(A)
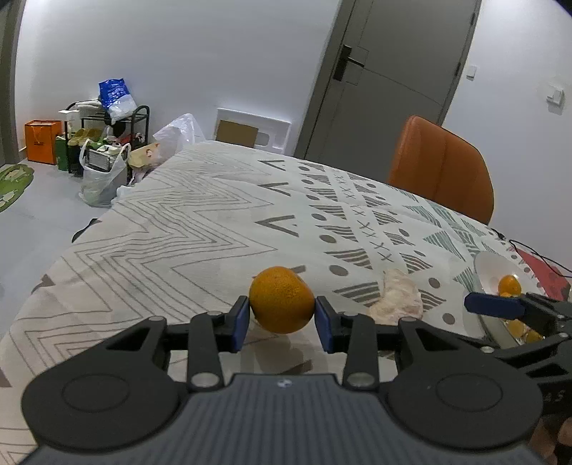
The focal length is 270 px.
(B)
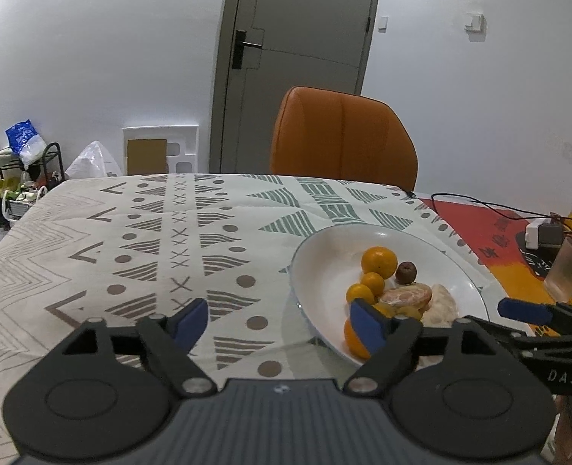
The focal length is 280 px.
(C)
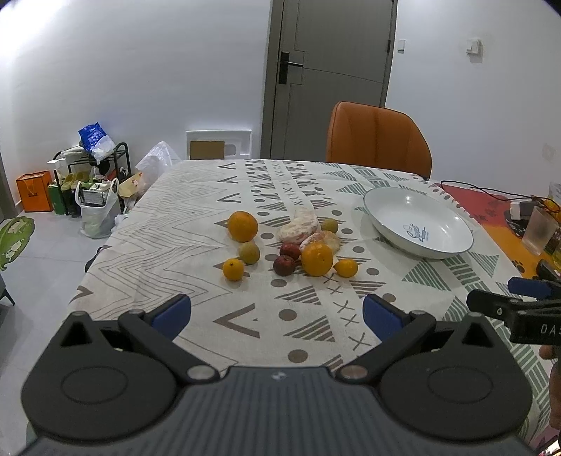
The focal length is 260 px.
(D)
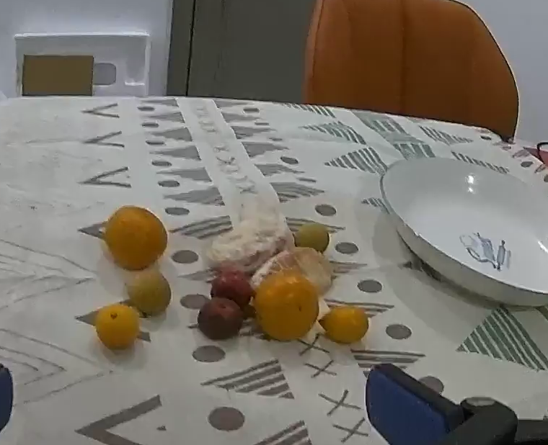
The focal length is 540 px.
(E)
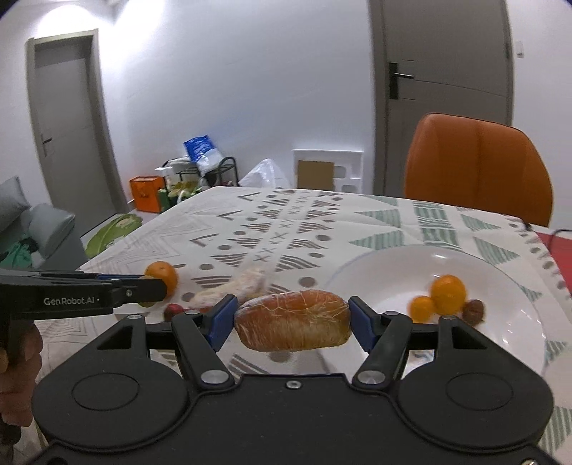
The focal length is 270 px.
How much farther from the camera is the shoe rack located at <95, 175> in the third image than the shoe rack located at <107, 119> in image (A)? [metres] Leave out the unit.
0.20
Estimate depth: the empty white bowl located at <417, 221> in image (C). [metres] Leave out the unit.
0.44
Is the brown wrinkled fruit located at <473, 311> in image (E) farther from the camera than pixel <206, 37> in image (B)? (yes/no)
No
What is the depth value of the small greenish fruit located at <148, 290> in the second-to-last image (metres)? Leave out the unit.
0.31
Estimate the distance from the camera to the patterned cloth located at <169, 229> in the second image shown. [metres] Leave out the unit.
0.32
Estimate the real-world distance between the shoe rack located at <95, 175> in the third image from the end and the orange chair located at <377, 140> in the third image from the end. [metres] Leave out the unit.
1.78
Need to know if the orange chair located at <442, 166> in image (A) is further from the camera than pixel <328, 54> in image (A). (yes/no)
No
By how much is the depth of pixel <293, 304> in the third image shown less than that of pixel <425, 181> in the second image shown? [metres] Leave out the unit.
0.89
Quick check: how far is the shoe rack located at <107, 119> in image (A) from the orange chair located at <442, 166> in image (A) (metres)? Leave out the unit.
1.80
